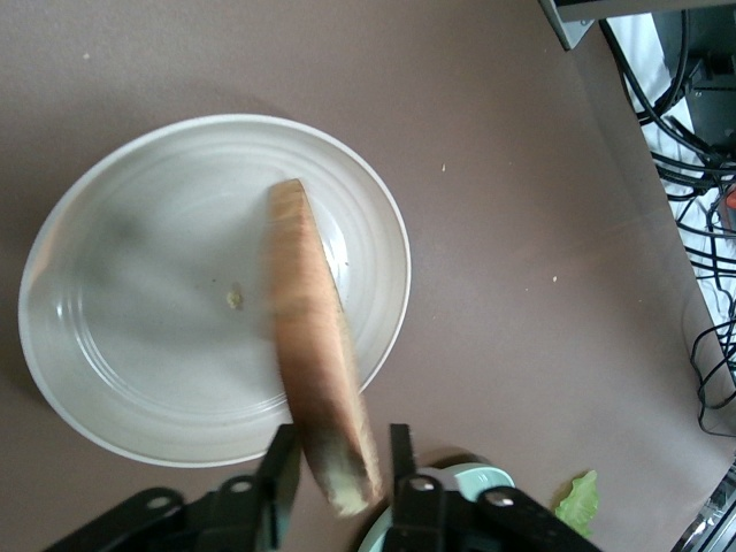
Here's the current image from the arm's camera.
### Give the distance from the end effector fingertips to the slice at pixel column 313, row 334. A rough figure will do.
That's about 5 cm.

